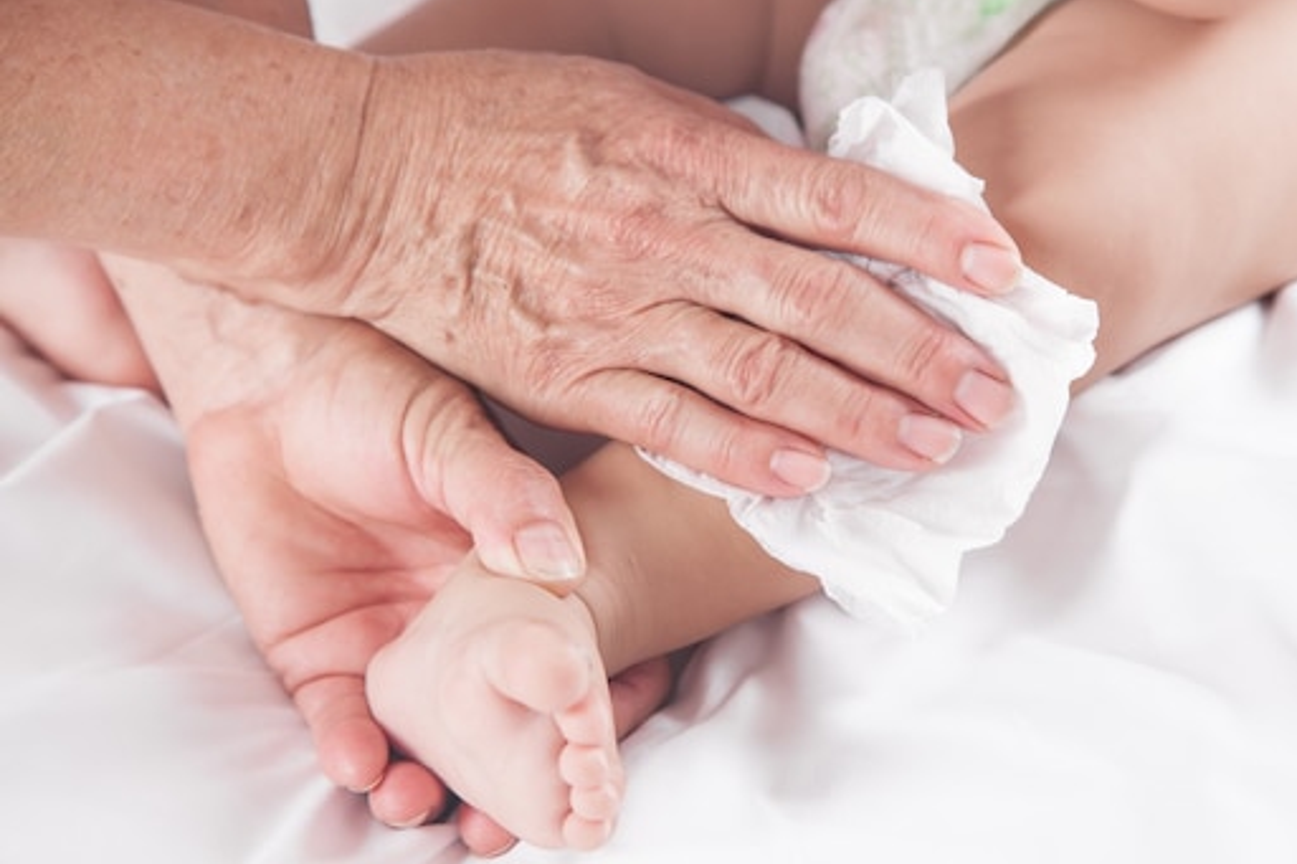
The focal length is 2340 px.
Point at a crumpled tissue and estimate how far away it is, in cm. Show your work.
Location: (986, 472)
Edges: (885, 619), (941, 77)
Apparent span = √((941 − 885)² + (619 − 77)²) = 545 px
Physical span ≈ 14.5 cm
Depth = focal length × physical span / apparent span = 2340 × 14.5 / 545 = 62.3 cm
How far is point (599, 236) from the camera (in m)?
0.662
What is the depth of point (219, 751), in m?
0.629
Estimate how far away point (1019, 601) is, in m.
0.645
